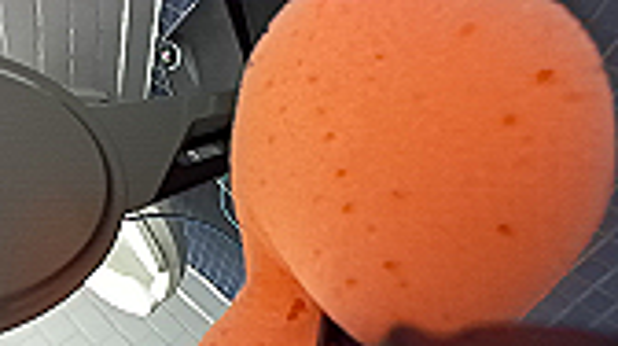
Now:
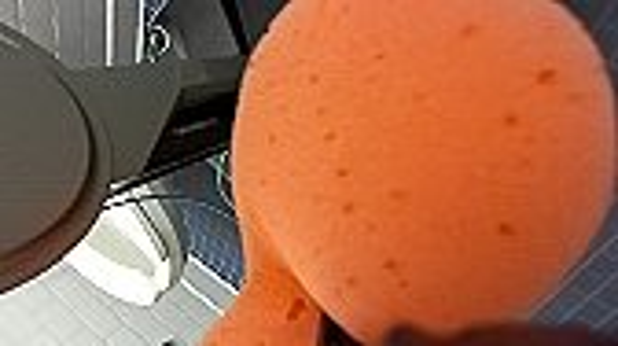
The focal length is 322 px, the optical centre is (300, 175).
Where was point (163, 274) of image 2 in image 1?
[160, 285]
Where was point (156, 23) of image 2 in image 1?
[169, 39]
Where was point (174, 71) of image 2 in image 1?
[183, 102]
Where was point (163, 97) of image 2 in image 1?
[173, 127]
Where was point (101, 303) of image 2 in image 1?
[98, 310]
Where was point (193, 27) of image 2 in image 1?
[204, 46]
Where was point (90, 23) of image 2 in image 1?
[104, 34]
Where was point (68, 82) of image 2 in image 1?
[86, 118]
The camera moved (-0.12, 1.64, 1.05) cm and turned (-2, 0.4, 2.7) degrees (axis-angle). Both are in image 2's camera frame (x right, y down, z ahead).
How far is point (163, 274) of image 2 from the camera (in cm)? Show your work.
Same point in image 1: (160, 285)
Lens distortion: small
Corrected for the turn = (160, 285) rotated by (2, -0.4, -2.7) degrees = (164, 279)
Parallax in y = 279 - 274 = 5 px, too small to triangulate
Depth ≈ 72.2 cm
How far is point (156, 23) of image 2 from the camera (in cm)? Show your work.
Same point in image 1: (169, 39)
Lens distortion: small
Corrected for the turn = (169, 39) rotated by (2, -0.4, -2.7) degrees = (158, 32)
Parallax in y = 32 - 23 = 9 px, too small to triangulate
Depth ≈ 65.8 cm
